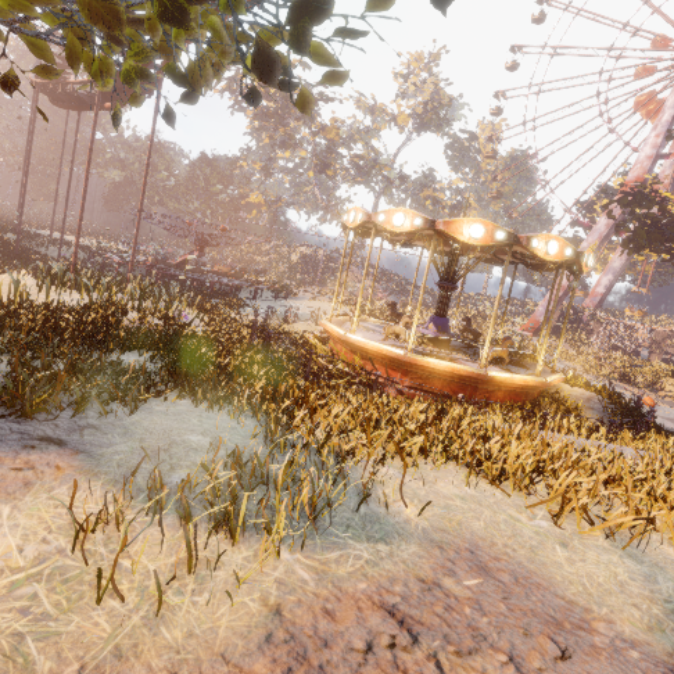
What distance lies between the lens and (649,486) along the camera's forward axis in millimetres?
5998

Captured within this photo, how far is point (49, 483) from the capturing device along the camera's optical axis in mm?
3486

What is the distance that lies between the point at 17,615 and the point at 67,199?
2760cm

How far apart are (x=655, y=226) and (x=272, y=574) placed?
30969mm

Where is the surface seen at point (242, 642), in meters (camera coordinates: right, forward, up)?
(-0.53, 2.57, -1.67)

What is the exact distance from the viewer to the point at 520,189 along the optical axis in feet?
259

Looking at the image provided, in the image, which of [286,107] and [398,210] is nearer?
[398,210]

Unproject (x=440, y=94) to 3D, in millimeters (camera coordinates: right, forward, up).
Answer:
(13739, 57448, 32490)

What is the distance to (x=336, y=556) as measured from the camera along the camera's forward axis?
11.3 ft

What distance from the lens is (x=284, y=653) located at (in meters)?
2.57

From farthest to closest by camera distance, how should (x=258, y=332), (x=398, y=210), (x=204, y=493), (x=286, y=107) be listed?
(x=286, y=107)
(x=258, y=332)
(x=398, y=210)
(x=204, y=493)

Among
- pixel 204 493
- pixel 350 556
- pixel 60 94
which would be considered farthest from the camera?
pixel 60 94

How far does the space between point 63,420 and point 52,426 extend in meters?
0.16

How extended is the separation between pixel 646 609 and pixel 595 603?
17.3 inches

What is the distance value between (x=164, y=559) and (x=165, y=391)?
3.09 meters

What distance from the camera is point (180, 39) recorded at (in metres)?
1.67

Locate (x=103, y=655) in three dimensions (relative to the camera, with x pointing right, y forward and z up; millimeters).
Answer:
(-1173, 2306, -1576)

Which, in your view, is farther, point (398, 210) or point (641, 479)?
point (398, 210)

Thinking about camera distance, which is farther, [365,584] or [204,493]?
[204,493]

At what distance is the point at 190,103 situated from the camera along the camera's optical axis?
7.60ft

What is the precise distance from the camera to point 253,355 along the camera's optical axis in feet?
50.1

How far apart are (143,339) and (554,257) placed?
1037cm

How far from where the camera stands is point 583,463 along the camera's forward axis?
6.47 m
